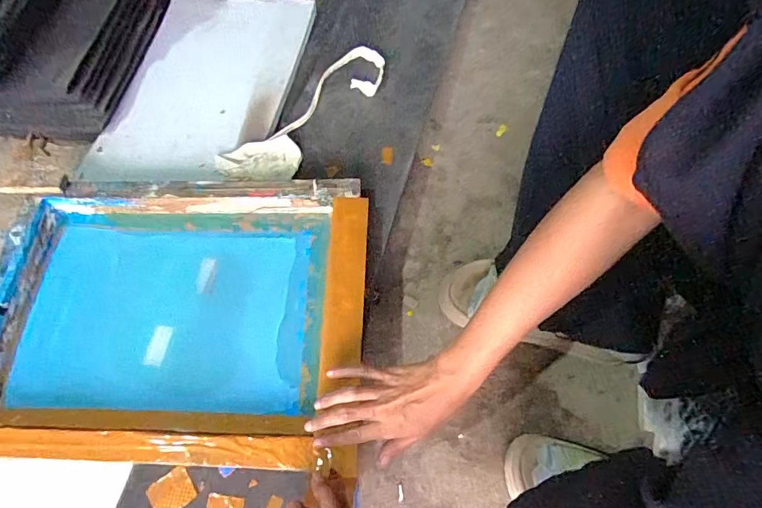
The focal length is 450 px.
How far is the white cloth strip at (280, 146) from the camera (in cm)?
68.9
